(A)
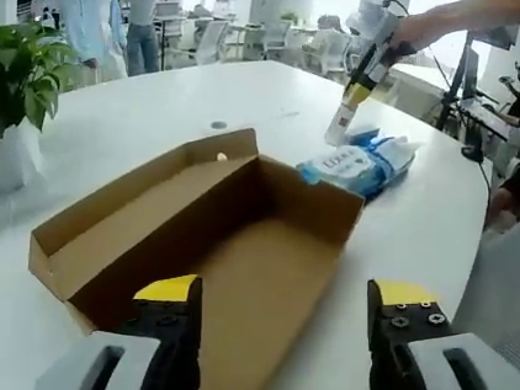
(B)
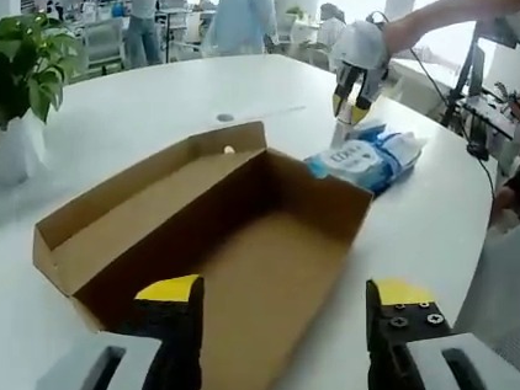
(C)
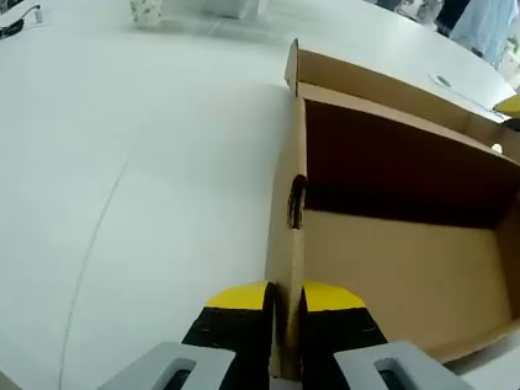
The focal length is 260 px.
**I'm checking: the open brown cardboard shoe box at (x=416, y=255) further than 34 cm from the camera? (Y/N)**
N

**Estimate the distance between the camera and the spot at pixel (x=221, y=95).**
27.9 cm

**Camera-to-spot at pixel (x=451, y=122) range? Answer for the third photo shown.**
29.7 cm

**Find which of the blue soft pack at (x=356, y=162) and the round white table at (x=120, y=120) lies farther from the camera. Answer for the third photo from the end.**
the round white table

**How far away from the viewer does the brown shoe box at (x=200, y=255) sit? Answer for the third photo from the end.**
31.2 cm

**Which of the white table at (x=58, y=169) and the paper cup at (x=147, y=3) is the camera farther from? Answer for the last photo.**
the paper cup

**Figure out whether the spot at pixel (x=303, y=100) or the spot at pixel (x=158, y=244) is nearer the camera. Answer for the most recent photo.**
the spot at pixel (x=303, y=100)

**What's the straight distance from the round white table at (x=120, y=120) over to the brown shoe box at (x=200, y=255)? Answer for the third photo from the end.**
47.4 cm

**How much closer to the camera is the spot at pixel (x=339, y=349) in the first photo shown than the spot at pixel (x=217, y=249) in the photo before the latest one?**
8.1 cm

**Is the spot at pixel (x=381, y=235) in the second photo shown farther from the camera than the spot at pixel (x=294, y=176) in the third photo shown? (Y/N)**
Y

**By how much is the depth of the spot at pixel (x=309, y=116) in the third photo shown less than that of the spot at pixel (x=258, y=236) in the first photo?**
18.7 cm

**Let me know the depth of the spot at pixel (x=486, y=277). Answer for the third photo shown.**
18.8 cm

